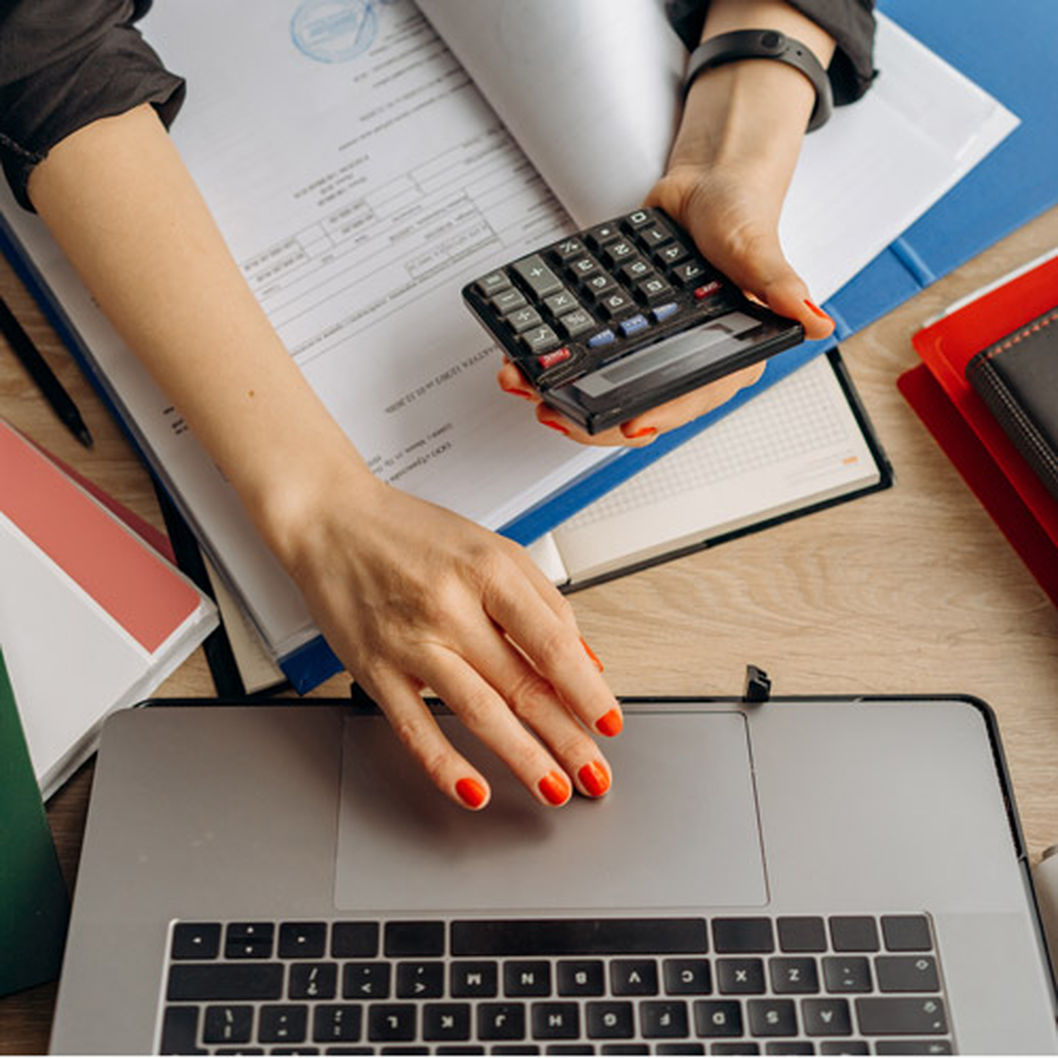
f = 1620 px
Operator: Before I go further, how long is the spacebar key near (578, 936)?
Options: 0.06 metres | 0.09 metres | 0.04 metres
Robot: 0.09 metres
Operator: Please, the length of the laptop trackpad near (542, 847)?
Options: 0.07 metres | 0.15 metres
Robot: 0.15 metres
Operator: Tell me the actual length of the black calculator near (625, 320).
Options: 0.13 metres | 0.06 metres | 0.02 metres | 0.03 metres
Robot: 0.13 metres
